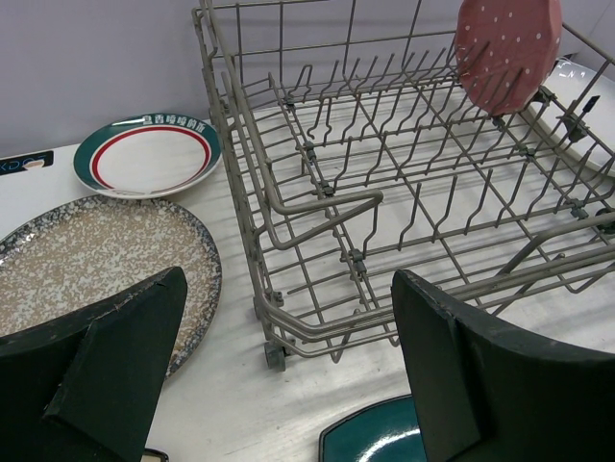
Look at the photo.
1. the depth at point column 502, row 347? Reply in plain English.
About 2.7 in.
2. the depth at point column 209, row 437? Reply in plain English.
About 13.5 in.
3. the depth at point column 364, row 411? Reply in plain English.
About 13.5 in.
